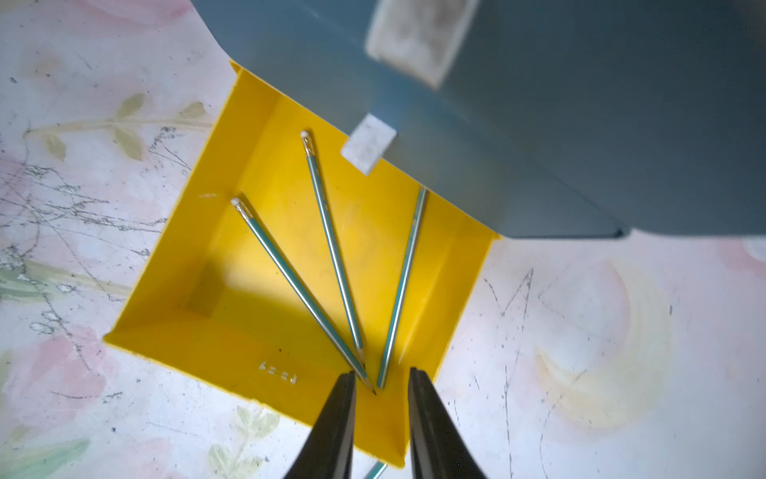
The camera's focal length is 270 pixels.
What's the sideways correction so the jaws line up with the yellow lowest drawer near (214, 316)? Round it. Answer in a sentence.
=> Laterally, the yellow lowest drawer near (214, 316) lies away from the gripper tips by 13 cm left.
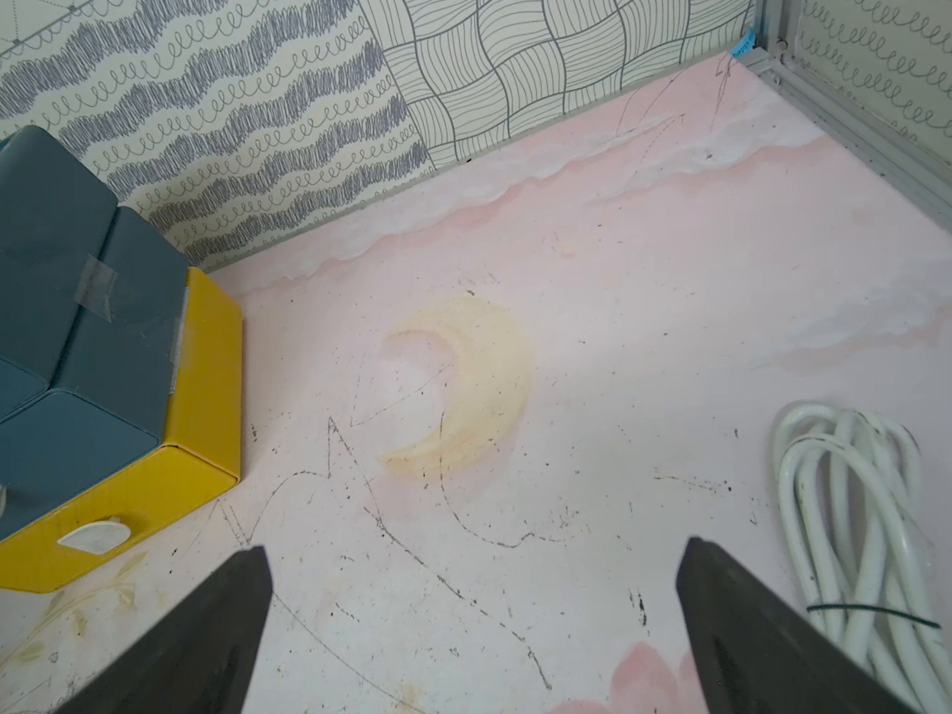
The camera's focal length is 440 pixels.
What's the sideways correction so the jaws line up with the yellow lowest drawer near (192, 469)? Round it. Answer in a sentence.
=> Laterally, the yellow lowest drawer near (192, 469) lies away from the gripper tips by 21 cm left.
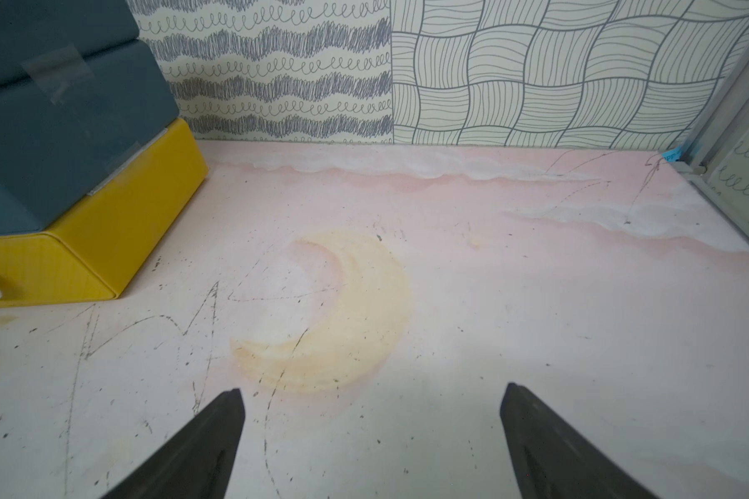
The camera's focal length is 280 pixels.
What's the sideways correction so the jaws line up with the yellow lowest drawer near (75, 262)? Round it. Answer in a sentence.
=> Laterally, the yellow lowest drawer near (75, 262) lies away from the gripper tips by 23 cm left.
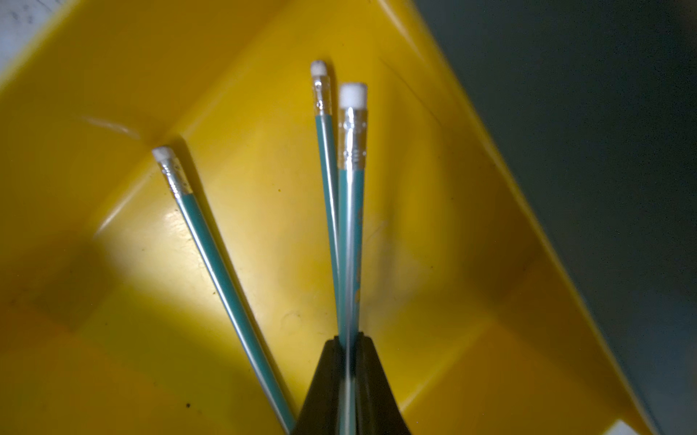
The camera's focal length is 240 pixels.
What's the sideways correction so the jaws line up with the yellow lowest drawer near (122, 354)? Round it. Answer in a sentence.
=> Laterally, the yellow lowest drawer near (122, 354) lies away from the gripper tips by 10 cm left.
